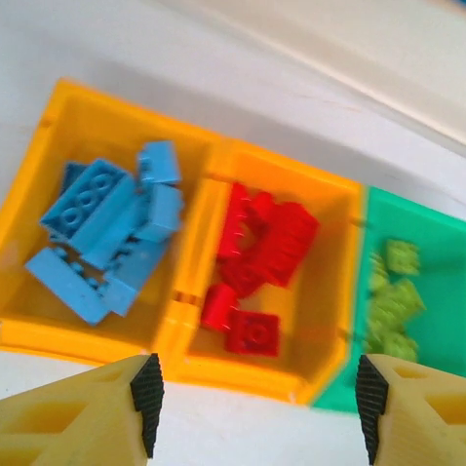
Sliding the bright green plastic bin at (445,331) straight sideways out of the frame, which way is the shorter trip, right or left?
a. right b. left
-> a
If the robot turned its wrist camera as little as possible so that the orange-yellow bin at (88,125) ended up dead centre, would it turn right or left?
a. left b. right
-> a
